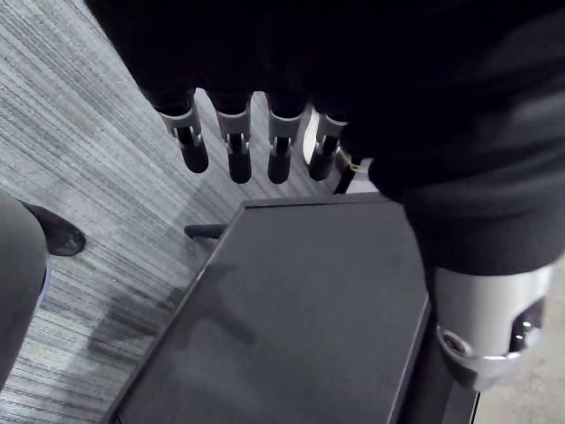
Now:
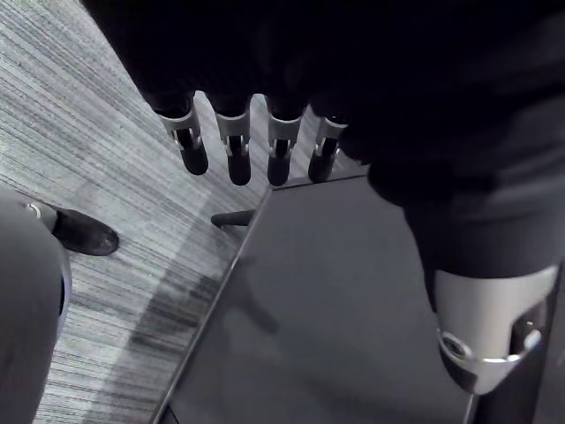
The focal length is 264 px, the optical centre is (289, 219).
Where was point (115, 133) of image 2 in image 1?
[95, 136]
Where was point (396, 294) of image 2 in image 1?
[345, 313]
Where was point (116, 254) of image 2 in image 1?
[81, 256]
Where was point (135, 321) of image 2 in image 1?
[92, 326]
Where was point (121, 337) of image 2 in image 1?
[75, 343]
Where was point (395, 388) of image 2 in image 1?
[334, 398]
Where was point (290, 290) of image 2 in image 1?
[252, 303]
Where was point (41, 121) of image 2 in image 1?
[19, 115]
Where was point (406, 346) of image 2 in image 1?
[348, 360]
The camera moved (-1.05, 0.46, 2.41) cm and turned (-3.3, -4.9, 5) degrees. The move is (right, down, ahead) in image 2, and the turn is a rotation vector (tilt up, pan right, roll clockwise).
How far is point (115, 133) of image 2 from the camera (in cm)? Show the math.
In image 1: (95, 136)
Lens distortion: small
With the camera's turn undone = (95, 136) rotated by (3.3, 4.9, -5) degrees = (118, 140)
Shift in y = 140 − 133 = 7 px, too small to triangulate
Depth ≈ 52.4 cm
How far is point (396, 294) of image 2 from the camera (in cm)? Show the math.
In image 1: (345, 313)
Lens distortion: small
With the camera's turn undone = (345, 313) rotated by (3.3, 4.9, -5) degrees = (375, 292)
Shift in x = 375 − 396 = -21 px
Pixels from centre = 375 − 289 = 86 px
Depth = (focal length × move right − pixels from centre × move ahead) / shift = (264 × (-1.05) − 86 × 2.41) / (-21) = (-277.2 − 207.26) / (-21) = -484.46 / (-21) = 23.1 cm
